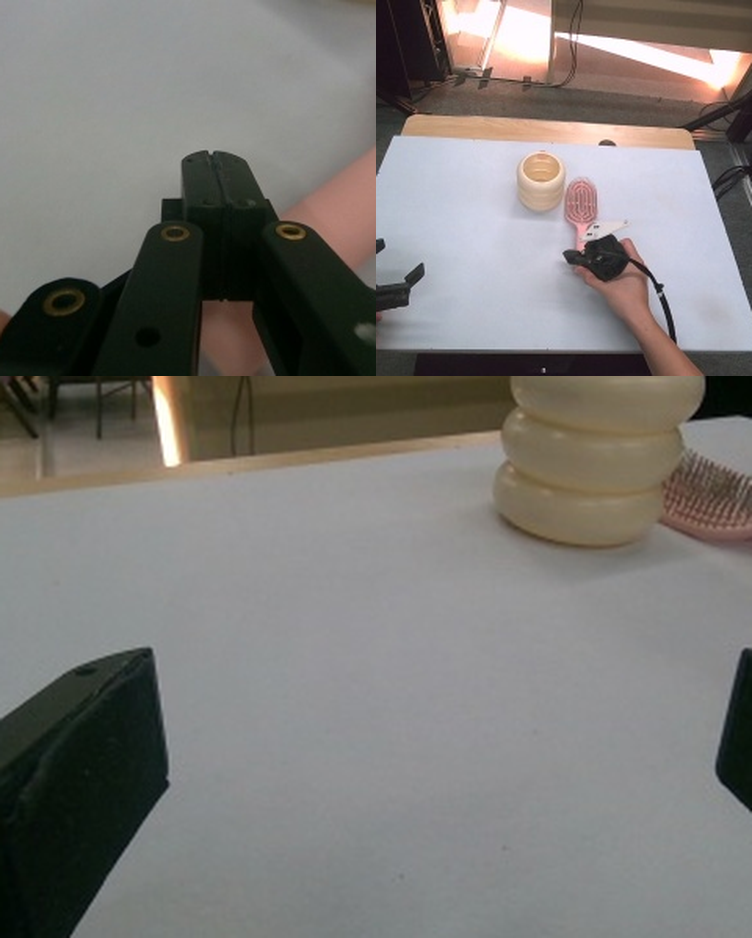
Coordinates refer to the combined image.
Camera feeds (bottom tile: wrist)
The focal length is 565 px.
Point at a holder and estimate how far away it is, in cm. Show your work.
Position in the image: (589, 444)
Opposite edges: (505, 427), (684, 457)
Span in pixels = sqrt((684 - 505)^2 + (457 - 427)^2) = 181 px
True span: about 10.1 cm
Depth = focal length * true span / span in pixels = 565 * 10.1 / 181 = 31.5 cm
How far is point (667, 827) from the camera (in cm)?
18.0
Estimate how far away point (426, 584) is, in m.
0.30
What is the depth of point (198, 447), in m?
1.47
